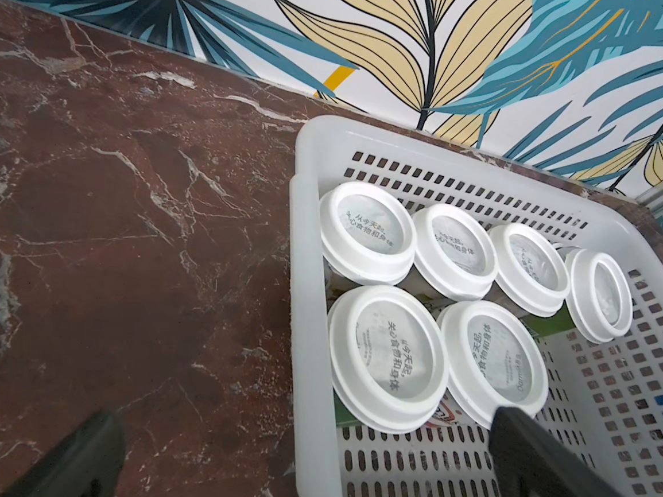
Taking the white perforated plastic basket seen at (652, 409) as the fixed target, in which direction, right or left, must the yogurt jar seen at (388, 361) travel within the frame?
right
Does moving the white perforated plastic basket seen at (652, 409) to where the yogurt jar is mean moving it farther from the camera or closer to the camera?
closer
